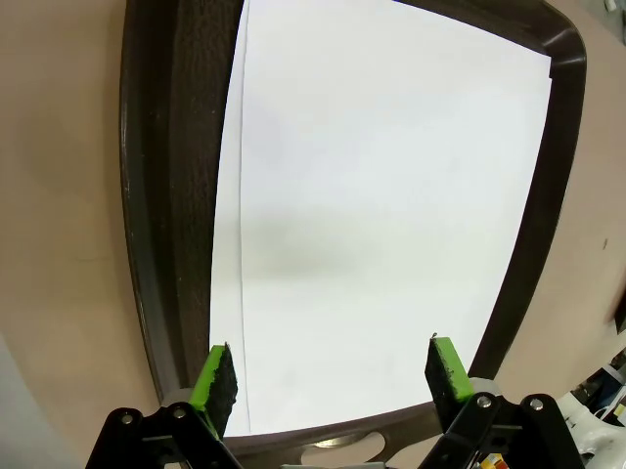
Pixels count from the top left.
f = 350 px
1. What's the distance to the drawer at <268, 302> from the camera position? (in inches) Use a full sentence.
I'd need a view that shows the drawer, and this one doesn't.
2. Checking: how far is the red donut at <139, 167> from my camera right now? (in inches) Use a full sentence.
I don't see the red donut anywhere in the frame.
3. Does the spot at <503, 63> lie beyond 20 in of the camera?
nope
4. Measure the spot at <61, 314> to the spot at <343, 50>, straight line. (in inches) Tell me briefly.
Around 8.4 in, point to point.
5. Along the viewing direction, how far away is the top sheet at <381, 225>? (in inches) Tell me briefly.
8.3 in, roughly.
